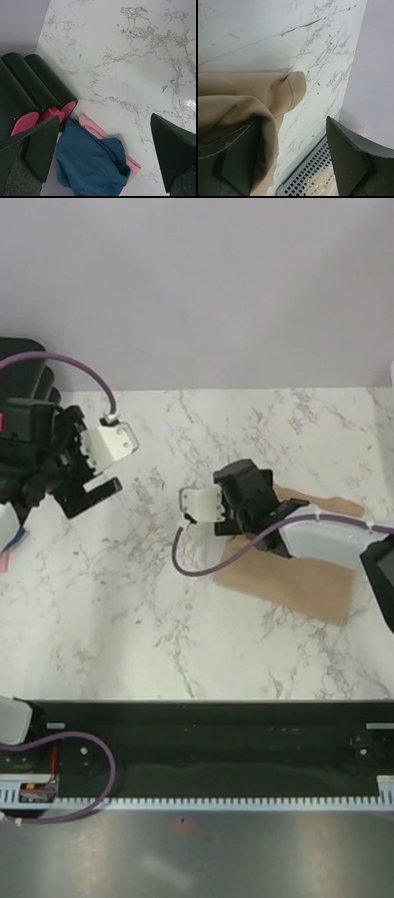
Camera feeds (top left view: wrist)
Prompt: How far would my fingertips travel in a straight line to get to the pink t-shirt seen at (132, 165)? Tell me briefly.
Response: 0.277 m in a straight line.

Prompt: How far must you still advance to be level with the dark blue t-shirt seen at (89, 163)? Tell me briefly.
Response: About 0.057 m, forward only.

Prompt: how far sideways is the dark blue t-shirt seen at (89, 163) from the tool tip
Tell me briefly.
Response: Approximately 0.041 m to the left.

